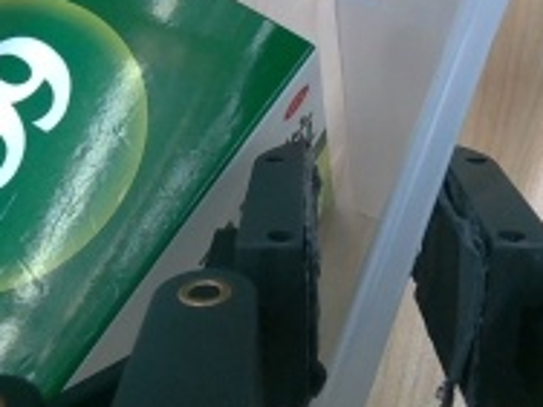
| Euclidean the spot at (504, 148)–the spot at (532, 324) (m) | 0.112 |
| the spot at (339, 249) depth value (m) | 0.180 |
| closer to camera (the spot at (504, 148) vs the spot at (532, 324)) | spot at (532, 324) |
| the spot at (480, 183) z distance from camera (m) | 0.090 |
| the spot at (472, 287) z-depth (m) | 0.079 |
